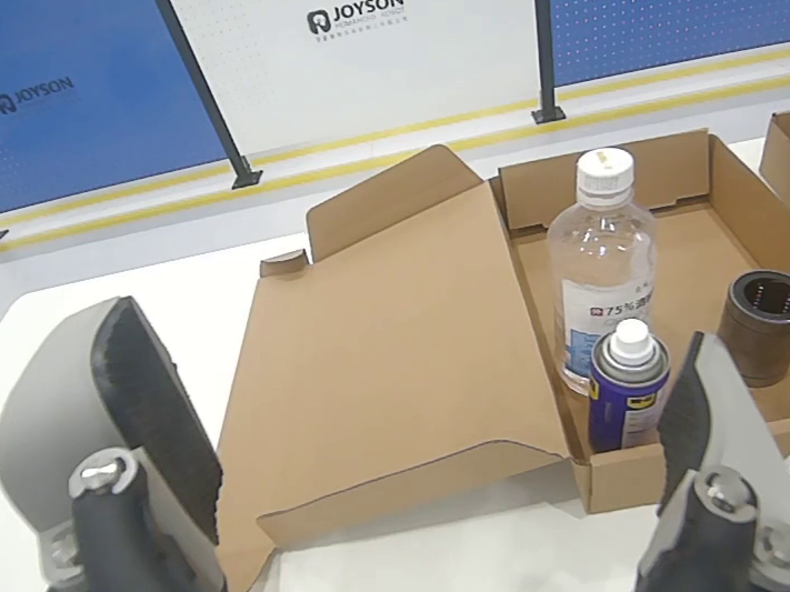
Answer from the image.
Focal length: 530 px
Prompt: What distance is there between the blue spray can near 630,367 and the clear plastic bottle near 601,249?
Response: 0.069 m

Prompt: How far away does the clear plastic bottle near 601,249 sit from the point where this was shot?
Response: 0.309 m

